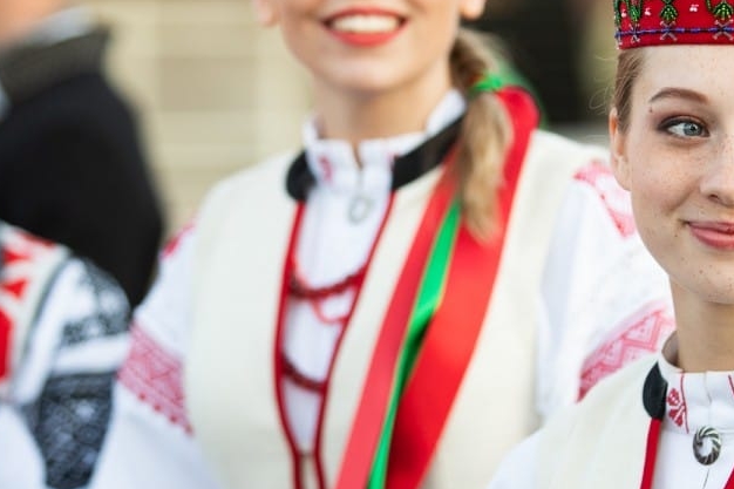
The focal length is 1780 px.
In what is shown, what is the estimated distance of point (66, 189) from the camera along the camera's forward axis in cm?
399

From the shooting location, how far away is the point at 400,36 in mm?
2420

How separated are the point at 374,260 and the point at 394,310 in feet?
0.30

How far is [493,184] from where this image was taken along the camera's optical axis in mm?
2378

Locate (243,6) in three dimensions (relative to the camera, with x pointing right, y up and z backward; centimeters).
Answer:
(-83, 160, -1199)

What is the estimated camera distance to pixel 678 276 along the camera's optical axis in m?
1.84

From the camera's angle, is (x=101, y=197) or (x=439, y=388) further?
(x=101, y=197)

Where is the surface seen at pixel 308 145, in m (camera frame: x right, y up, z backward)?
(-0.08, 0.14, -2.54)

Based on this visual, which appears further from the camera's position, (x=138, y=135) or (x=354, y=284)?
(x=138, y=135)

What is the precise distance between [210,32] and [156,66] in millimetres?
429

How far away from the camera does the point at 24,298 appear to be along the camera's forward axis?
286cm

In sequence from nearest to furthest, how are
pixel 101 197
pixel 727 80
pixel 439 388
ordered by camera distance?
pixel 727 80 < pixel 439 388 < pixel 101 197

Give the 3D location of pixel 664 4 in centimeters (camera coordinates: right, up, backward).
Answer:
(31, 25, -183)

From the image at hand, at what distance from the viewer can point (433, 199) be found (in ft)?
7.96

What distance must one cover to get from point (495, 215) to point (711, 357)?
1.81 ft

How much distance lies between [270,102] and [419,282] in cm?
989

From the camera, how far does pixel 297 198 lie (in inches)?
99.8

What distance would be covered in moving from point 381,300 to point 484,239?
6.4 inches

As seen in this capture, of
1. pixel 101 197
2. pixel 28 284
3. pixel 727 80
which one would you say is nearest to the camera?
pixel 727 80

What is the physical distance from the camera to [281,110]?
1219 cm

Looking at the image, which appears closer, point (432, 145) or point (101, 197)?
point (432, 145)

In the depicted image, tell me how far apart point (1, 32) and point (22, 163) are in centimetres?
56

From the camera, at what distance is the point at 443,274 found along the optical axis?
2342 mm
